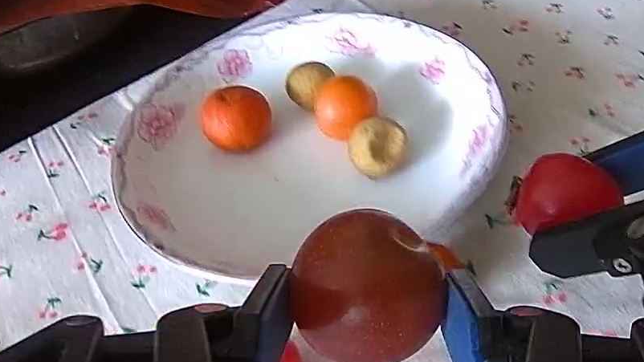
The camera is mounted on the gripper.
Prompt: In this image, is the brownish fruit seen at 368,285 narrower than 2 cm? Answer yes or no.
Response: no

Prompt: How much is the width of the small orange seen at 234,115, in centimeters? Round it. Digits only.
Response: 3

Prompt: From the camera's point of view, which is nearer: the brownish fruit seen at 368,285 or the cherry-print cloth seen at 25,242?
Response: brownish fruit

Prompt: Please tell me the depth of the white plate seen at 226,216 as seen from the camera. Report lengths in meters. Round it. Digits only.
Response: 0.26

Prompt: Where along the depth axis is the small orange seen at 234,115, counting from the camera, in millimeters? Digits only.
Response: 278

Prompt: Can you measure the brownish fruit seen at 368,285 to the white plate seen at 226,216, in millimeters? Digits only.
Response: 142

